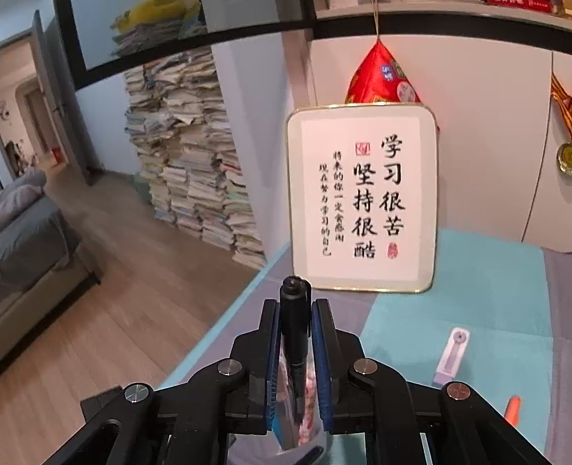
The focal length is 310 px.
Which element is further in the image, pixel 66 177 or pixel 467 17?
pixel 66 177

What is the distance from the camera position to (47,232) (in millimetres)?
1058

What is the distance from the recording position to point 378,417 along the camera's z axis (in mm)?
60

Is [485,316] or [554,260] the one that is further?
[554,260]

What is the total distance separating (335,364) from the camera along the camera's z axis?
81 mm

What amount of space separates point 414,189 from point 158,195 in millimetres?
1515

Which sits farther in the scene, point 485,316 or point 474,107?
point 474,107

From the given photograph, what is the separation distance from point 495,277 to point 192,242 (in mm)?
1361

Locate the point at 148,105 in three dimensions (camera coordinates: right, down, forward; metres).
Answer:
(-0.613, -0.559, 1.170)

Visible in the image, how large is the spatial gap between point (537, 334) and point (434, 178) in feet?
0.804

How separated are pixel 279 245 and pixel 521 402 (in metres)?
0.829

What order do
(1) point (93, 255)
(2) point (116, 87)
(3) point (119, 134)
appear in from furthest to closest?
(3) point (119, 134) > (2) point (116, 87) > (1) point (93, 255)

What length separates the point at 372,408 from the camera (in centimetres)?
6.8

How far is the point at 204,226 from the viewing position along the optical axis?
4.654 feet

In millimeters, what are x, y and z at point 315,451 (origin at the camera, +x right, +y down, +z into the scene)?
(21, 166, 186)

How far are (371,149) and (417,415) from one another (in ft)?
1.100

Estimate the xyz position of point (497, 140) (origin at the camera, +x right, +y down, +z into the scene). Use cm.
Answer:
(41.4, -17.9, 47.5)

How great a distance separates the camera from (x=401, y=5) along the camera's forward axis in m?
0.444

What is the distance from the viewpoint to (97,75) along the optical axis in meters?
0.307

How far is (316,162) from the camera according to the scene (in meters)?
0.381

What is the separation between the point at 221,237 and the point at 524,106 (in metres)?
1.238

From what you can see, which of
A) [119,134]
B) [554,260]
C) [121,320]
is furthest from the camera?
[119,134]

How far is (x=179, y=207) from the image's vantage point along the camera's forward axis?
4.835ft
